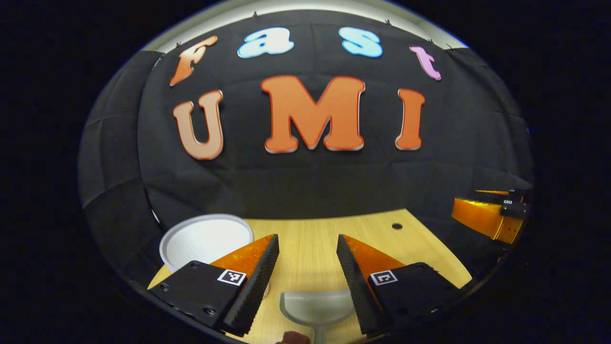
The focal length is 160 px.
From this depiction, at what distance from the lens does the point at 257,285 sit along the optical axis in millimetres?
63

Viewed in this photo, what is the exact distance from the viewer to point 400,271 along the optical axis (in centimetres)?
5.7

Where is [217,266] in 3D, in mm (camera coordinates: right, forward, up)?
(-55, 68, -66)

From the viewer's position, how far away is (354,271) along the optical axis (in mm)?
74

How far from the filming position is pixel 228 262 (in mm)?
77

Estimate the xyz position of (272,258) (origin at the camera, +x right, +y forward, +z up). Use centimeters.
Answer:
(-2.7, 10.9, -8.0)

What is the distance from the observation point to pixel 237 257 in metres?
0.086

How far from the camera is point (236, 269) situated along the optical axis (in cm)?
7.0

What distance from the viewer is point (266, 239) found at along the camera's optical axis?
121 mm

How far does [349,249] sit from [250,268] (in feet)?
0.246

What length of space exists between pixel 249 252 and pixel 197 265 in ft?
0.143

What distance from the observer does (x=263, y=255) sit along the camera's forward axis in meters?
0.093
